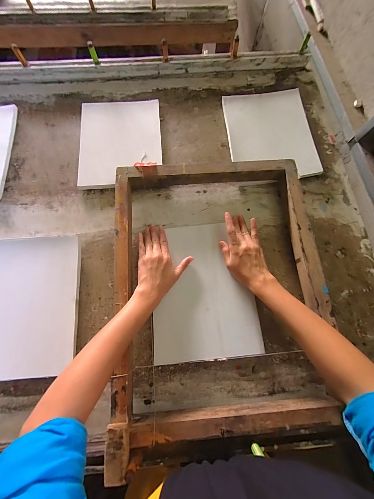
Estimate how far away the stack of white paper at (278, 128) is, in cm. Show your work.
Edge pixels: (222, 96), (322, 172)
Real size ~ 32.1 cm
Size in pixels = sqrt((322 - 222)**2 + (172 - 96)**2) = 126 px
Focal length ~ 210 px
Distance = focal length * real size / size in pixels = 210 * 32.1 / 126 = 53.5 cm
